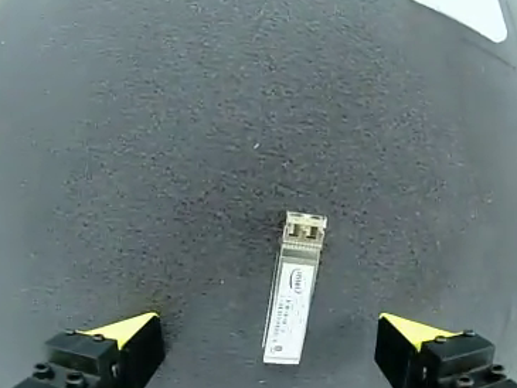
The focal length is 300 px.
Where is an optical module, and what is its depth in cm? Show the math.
Position in the image: (295, 289)
Opposite edges: (273, 286), (314, 293)
Span in pixels = √((314 - 273)² + (293 - 286)²) = 42 px
Actual span ≈ 1.5 cm
Distance from the camera = focal length × actual span / span in pixels = 300 × 1.5 / 42 = 10.7 cm
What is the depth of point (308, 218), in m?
0.097
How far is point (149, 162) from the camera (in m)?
0.102
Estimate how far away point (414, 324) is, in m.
0.089
